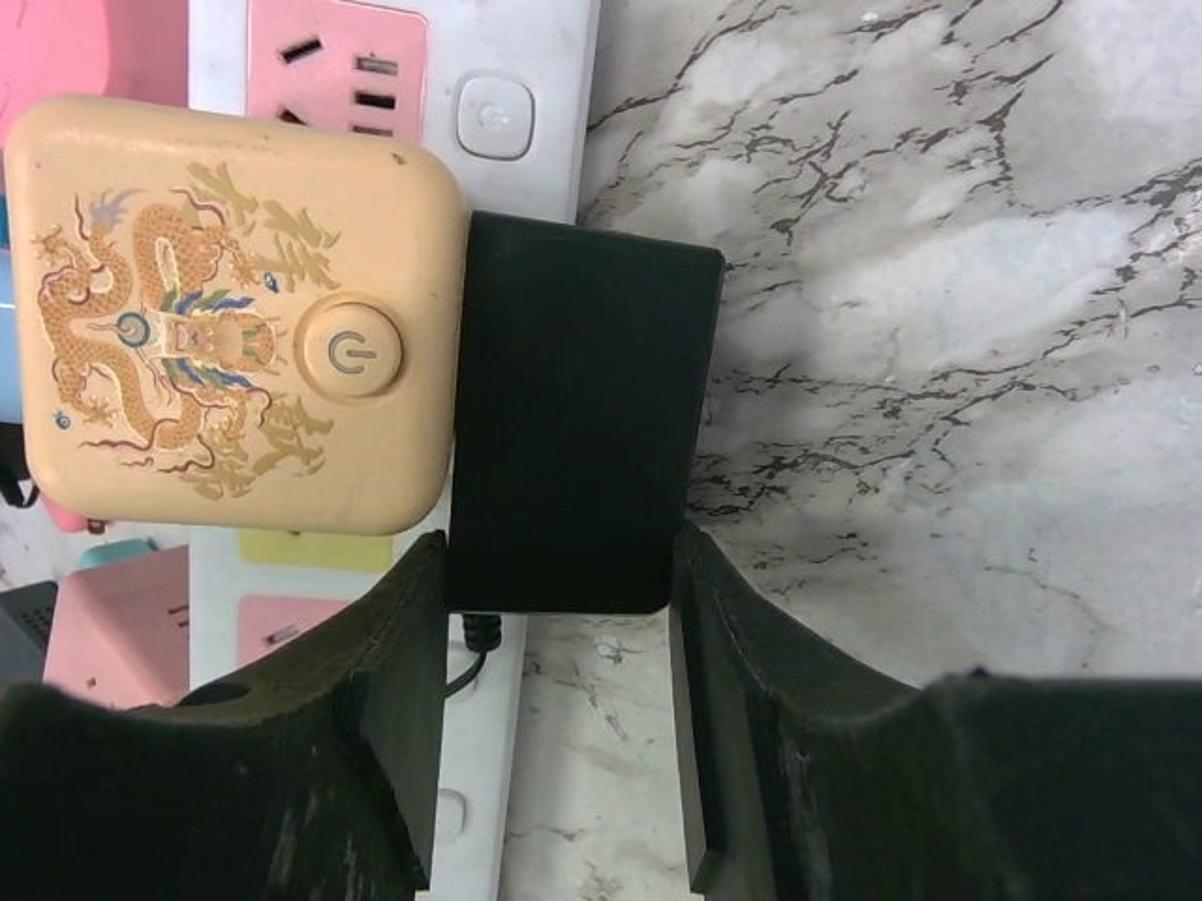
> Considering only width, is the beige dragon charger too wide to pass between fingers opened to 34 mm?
yes
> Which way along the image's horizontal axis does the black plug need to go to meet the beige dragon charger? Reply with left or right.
left
